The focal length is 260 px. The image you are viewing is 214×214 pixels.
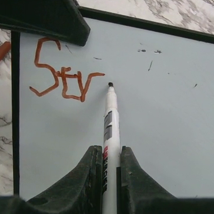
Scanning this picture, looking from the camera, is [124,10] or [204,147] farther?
[124,10]

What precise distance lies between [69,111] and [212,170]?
0.151m

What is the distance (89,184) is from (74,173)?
0.50 inches

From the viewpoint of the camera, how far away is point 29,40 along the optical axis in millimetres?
183

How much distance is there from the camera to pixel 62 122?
217mm

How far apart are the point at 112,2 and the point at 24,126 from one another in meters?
0.302

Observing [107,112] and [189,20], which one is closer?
[107,112]

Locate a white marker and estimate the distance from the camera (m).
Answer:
(110, 118), 0.160 m

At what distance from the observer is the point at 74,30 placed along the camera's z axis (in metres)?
0.173

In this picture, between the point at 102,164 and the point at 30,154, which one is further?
the point at 30,154

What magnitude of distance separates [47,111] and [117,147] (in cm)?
9.0

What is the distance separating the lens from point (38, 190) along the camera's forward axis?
0.252 m

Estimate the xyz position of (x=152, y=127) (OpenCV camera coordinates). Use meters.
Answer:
(0.040, 0.018, 0.218)

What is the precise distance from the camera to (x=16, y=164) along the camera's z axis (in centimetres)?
23.7

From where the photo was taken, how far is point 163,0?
46.1 centimetres

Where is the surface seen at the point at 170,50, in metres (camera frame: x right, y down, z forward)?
(0.047, -0.041, 0.186)

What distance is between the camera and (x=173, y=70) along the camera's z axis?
0.634 ft

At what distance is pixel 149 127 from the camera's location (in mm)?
219
